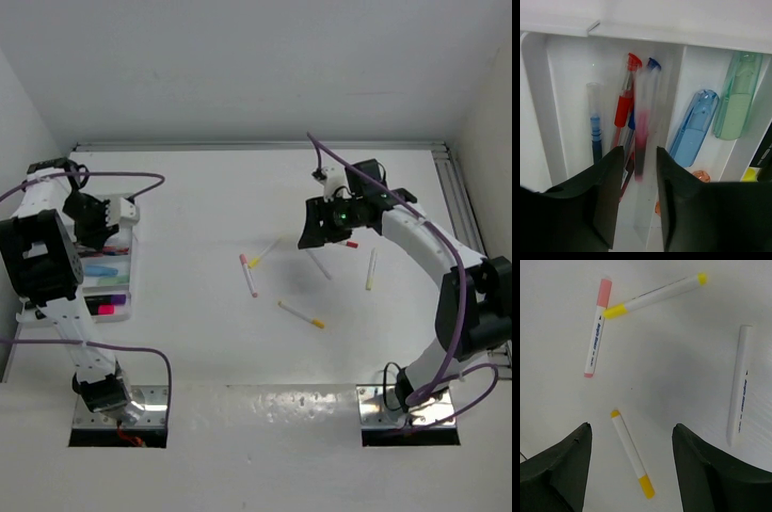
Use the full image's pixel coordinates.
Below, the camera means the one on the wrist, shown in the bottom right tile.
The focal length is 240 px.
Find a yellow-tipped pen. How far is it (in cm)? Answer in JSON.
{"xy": [632, 454], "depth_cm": 31.1}
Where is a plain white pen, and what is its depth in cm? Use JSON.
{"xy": [740, 384], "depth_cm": 23.7}
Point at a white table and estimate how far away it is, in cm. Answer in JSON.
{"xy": [529, 281], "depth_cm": 34.0}
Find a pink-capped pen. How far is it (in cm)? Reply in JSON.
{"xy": [594, 330], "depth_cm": 30.0}
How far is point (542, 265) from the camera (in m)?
0.324
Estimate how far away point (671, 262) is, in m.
0.247
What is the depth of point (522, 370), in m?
0.381
